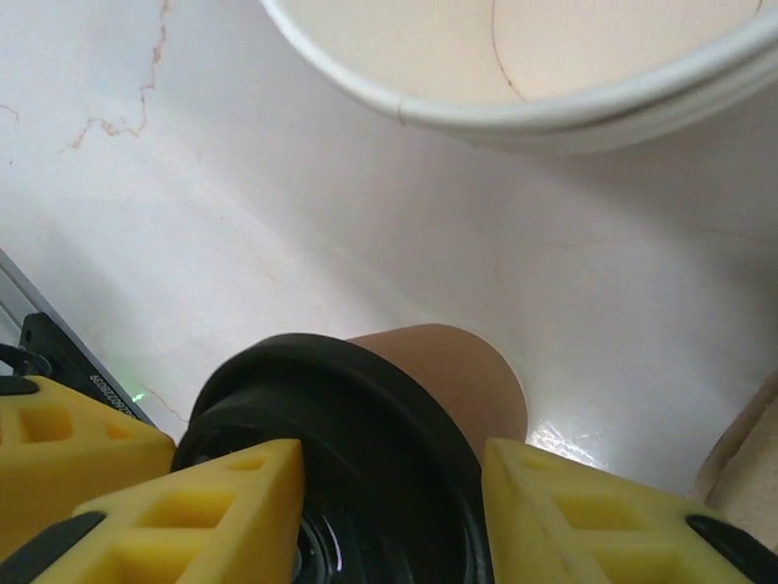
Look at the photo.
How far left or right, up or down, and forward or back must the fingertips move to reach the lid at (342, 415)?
left by 10 millimeters / up by 7 millimeters / forward by 5 millimeters
